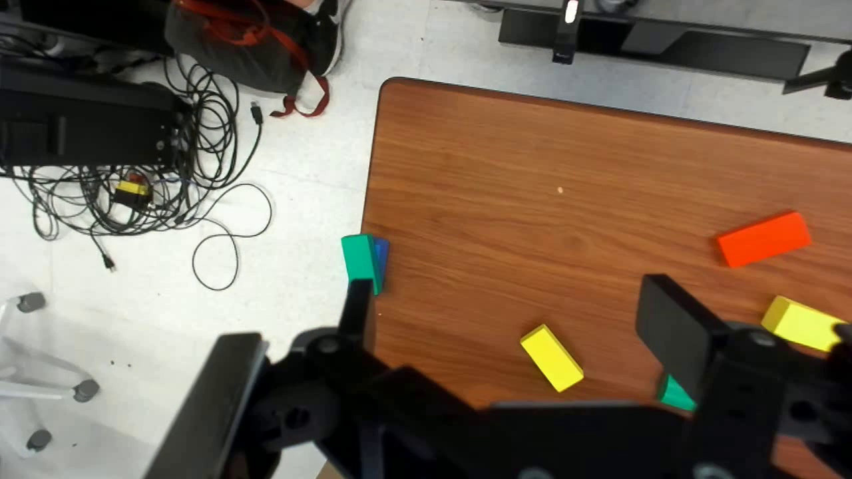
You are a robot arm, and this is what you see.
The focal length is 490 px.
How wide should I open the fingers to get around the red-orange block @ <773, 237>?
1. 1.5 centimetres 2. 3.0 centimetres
2
